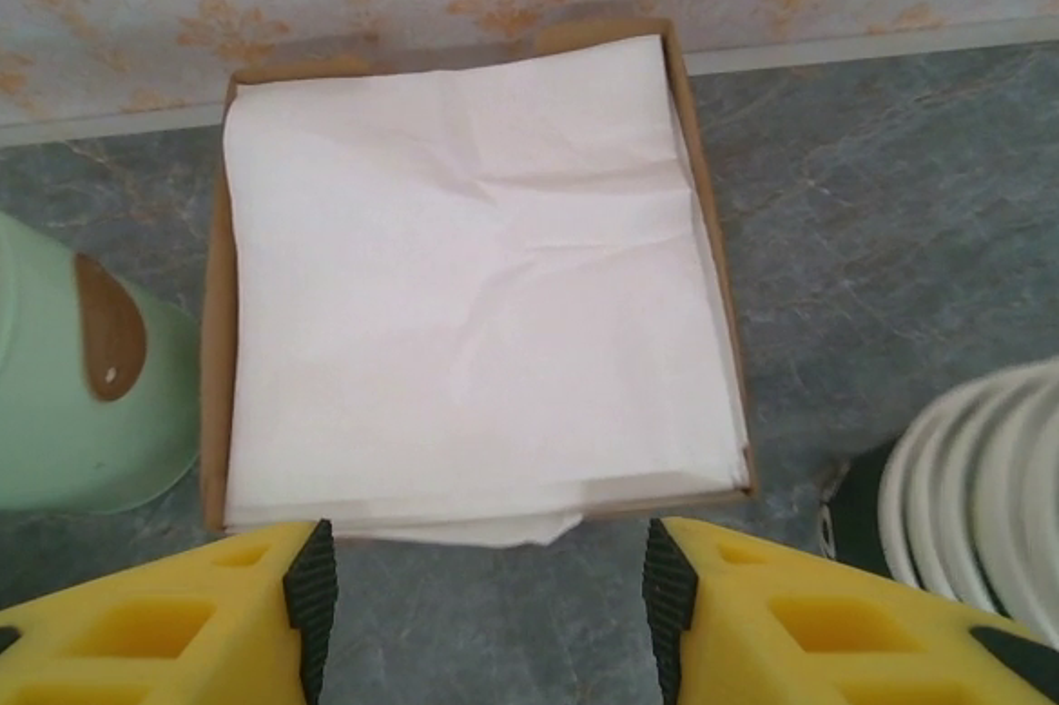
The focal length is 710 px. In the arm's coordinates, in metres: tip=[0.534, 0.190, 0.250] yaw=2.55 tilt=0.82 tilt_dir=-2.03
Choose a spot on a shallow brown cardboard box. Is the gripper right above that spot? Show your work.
Shallow brown cardboard box: at (214, 399)
Where the gripper would land: (560, 547)
Gap right in the picture ≈ -0.136 m
Gap up in the picture ≈ 0.057 m
Picture right, in the arm's axes = (cos(yaw), sin(yaw)) = (cos(2.55), sin(2.55)) = (-0.830, 0.558)
Picture up, in the arm's axes = (-sin(yaw), cos(yaw)) = (-0.558, -0.830)
Move = gap right × picture right + gap up × picture up = -0.136 × (-0.830, 0.558) + 0.057 × (-0.558, -0.830) = (0.081, -0.123) m
New position = tip + move = (0.534, 0.190) + (0.081, -0.123) = (0.615, 0.067) m
Distance to move = √(0.081² + (-0.123)²) = 0.147 m
Lined up (within 0.02 m)? 0.147 ≥ 0.02, so no
